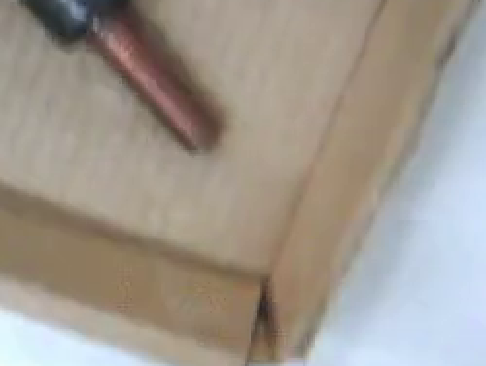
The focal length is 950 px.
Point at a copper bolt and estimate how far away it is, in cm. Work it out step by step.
Location: (121, 41)
Opposite edges: (102, 18), (214, 142)
Apparent size = √((214 − 102)² + (142 − 18)²) = 167 px
Actual size ≈ 3.2 cm
Depth = focal length × actual size ÷ apparent size = 950 × 3.2 ÷ 167 = 18.2 cm
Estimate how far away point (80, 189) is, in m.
0.196
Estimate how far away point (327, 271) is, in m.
0.157
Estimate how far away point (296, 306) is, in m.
0.160
